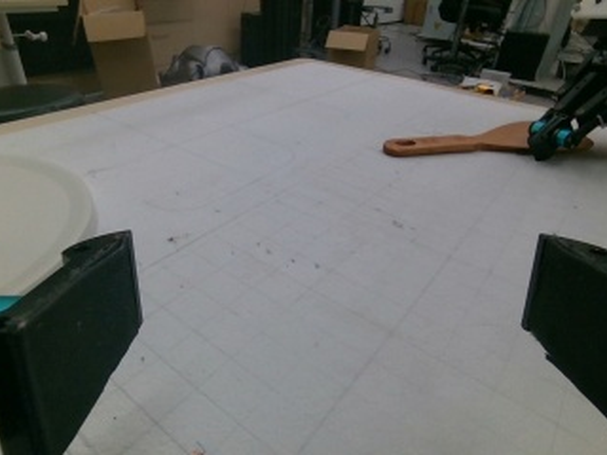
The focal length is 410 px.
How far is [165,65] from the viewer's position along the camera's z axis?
8.400 feet

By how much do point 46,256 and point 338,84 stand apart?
19.42 inches

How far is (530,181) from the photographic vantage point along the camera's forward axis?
1.165ft

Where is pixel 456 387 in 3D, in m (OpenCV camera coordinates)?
(0.063, 0.066, 0.172)

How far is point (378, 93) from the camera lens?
0.569 meters

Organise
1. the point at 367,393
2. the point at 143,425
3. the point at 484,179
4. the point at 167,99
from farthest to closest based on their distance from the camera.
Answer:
the point at 167,99 > the point at 484,179 > the point at 367,393 > the point at 143,425

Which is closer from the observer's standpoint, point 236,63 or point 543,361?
point 543,361

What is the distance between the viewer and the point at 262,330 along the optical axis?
0.190 metres

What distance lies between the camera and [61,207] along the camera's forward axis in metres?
0.247

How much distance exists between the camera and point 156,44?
2478 mm

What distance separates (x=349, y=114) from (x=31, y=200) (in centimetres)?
34.1

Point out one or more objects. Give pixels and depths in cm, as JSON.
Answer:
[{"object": "wooden spatula", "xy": [467, 145], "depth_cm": 39.8}]

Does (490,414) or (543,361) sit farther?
(543,361)

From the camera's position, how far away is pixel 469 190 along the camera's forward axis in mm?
330

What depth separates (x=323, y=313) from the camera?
20.3 cm

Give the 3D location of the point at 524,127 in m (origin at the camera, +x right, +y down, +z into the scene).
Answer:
(0.235, -0.106, 0.444)

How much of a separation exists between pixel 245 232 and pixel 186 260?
0.043 meters

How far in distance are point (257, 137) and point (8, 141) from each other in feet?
0.741
